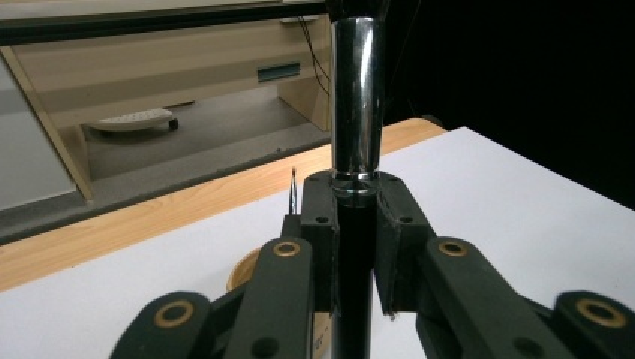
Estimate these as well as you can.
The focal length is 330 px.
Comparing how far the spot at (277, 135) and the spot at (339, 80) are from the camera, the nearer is the spot at (339, 80).
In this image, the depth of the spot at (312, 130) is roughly 1.82 m.
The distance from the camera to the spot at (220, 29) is 1.26 m.
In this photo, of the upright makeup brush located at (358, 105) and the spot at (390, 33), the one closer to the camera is the upright makeup brush located at (358, 105).
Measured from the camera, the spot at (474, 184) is 0.44 m away.
